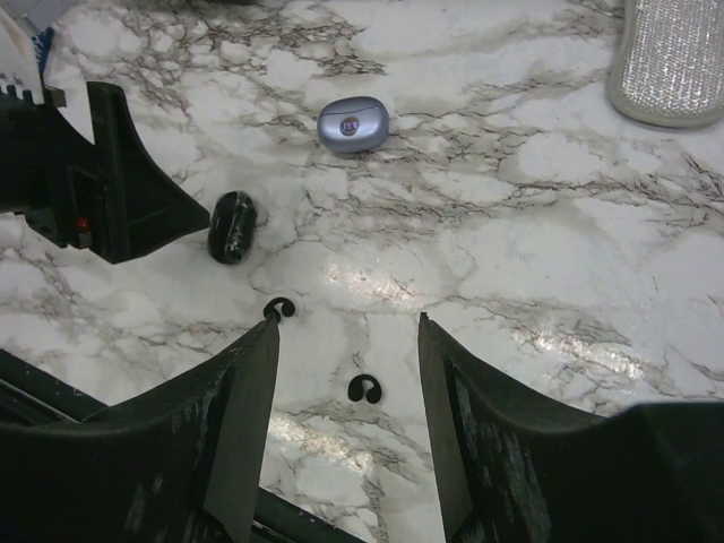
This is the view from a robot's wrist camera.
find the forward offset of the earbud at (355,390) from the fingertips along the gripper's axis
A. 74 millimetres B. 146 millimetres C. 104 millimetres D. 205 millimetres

A.

